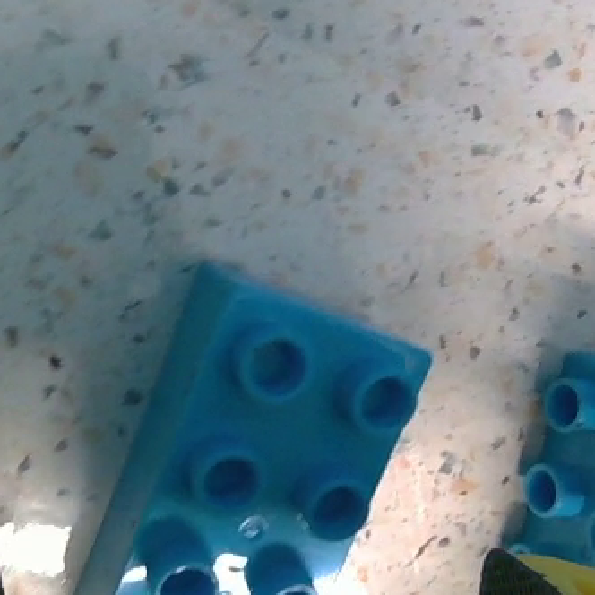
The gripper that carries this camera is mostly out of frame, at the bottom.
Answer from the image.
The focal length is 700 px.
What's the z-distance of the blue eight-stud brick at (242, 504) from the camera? roughly 3.8 inches
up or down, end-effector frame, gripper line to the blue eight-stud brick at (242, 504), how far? up by 0.3 inches
